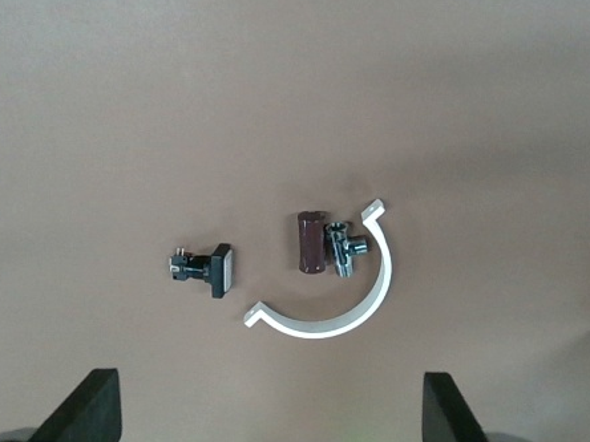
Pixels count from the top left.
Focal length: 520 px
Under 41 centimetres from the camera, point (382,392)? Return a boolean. False
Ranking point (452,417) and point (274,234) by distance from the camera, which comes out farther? Point (274,234) is more distant.
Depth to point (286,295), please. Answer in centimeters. It's about 57.8 centimetres away.
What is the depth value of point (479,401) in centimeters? The camera is 64.0 centimetres from point (479,401).
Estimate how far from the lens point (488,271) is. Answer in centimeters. Around 57.5 centimetres.
